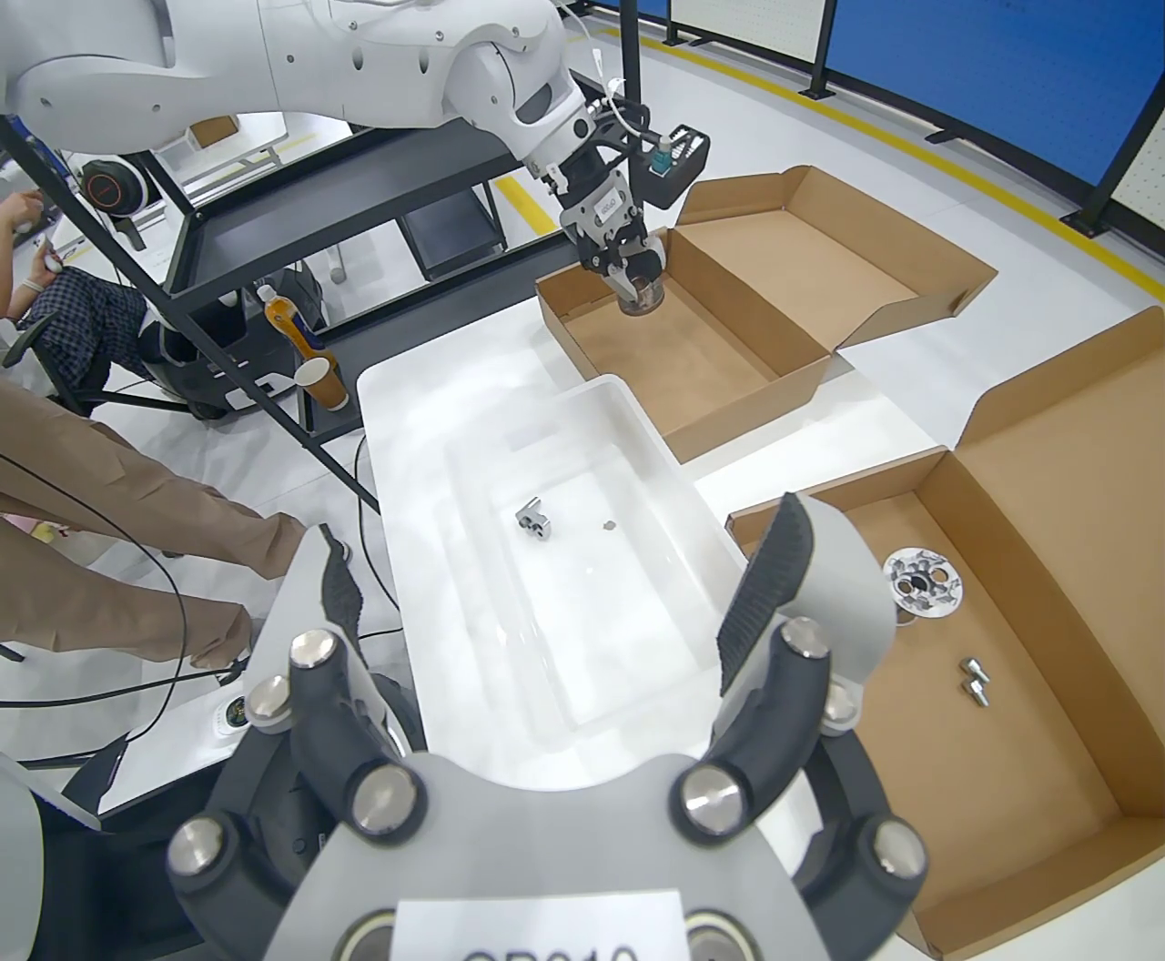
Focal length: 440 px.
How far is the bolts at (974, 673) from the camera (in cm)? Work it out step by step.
Physical size ≈ 3.6 cm
Opposite edges: (973, 657), (977, 704)
Size in pixels = sqrt((977 - 973)^2 + (704 - 657)^2) = 47 px
Distance from the camera = focal length * physical size / size in pixels = 440 * 3.6 / 47 = 33.7 cm
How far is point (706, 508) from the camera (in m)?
0.35
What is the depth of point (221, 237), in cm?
75.6
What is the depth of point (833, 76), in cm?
184.9
